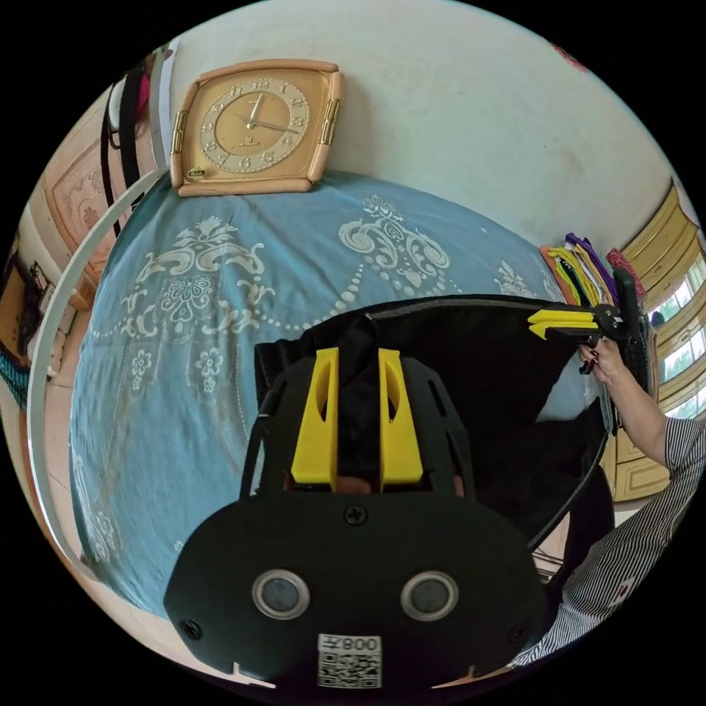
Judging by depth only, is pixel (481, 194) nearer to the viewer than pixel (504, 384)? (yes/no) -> no
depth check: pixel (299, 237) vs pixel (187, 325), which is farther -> pixel (299, 237)
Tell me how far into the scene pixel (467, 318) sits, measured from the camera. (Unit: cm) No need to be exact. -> 40 centimetres
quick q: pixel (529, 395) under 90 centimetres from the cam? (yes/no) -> yes
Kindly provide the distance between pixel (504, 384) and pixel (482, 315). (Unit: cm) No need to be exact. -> 17 centimetres
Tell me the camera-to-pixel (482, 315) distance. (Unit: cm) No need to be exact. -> 42 centimetres
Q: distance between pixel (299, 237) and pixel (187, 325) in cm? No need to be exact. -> 29 centimetres
